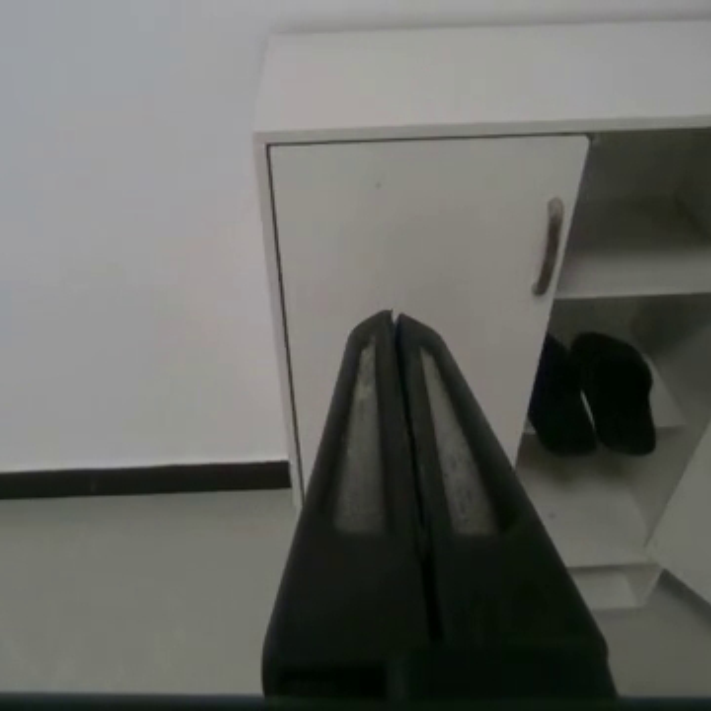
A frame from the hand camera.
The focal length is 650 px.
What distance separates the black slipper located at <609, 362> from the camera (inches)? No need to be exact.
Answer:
It's 38 in away.
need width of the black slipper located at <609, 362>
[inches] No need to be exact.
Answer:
4 in, roughly.
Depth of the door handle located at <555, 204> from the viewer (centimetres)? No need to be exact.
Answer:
Close to 59 cm.
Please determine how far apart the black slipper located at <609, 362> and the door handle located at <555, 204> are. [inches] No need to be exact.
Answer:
roughly 18 in
